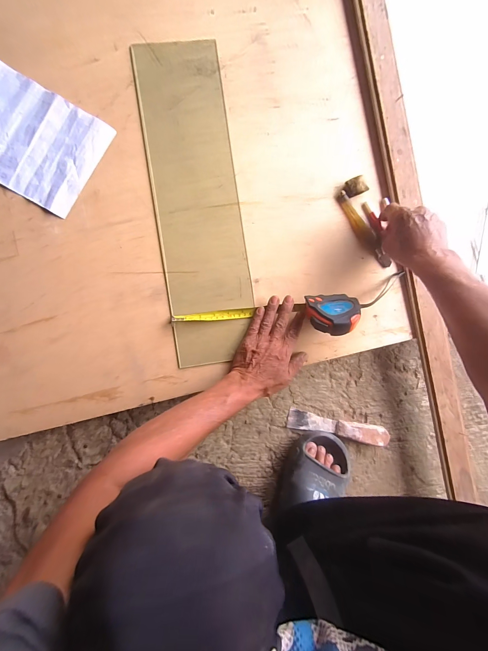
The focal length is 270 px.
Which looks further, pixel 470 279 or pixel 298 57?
pixel 298 57

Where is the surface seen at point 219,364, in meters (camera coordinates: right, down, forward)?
(-0.044, 0.070, 0.476)

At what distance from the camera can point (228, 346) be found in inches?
18.70

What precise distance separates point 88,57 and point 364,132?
49.9 cm

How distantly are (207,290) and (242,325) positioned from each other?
8.8cm

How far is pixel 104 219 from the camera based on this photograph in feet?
1.515

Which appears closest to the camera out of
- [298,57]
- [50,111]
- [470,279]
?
[470,279]

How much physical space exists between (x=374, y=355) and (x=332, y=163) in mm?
377

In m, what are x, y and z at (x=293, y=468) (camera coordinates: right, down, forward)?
(0.093, 0.270, 0.507)

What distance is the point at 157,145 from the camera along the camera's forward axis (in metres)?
0.473

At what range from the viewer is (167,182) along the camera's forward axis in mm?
472

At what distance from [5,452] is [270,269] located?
586 millimetres

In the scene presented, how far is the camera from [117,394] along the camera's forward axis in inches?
18.36

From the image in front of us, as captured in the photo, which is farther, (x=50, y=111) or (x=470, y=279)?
(x=50, y=111)

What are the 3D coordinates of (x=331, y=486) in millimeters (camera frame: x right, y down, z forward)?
(161, 297, 498)

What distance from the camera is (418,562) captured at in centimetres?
22.5

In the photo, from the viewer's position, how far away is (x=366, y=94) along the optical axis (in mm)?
501

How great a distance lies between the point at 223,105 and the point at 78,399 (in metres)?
0.574

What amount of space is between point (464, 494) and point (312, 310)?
45.3cm

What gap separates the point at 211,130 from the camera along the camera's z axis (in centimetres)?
47.9

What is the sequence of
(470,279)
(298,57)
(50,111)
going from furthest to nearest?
(298,57) → (50,111) → (470,279)

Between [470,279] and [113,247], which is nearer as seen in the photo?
[470,279]

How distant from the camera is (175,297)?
0.474m
